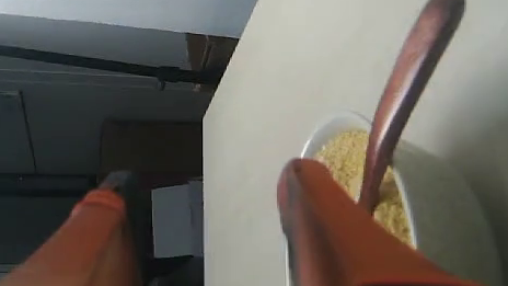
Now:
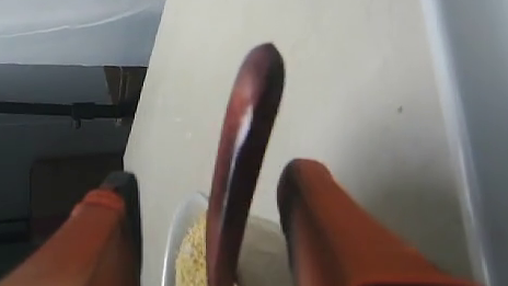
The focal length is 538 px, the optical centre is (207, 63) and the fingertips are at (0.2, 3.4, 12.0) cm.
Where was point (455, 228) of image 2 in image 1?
out of view
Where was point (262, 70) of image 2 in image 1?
[447, 5]
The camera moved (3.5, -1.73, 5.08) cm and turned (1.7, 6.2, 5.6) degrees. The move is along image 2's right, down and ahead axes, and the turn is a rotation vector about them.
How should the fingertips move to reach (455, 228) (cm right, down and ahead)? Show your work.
In image 1: out of view, so can't triangulate
Depth ≈ 13.9 cm
Right of the camera = (x - centre x) × depth / focal length = (455 - 207) × 13.9 / 538 = 6.4 cm
Down from the camera = (y - centre y) × depth / focal length = (228 - 63) × 13.9 / 538 = 4.3 cm
From the fingertips = (right, down, depth) - fingertips = (6.4, 4.3, 13.9) - (0.2, 3.4, 12.0) = (6.2, 0.9, 1.9) cm
Is that point where the fingertips would close? no
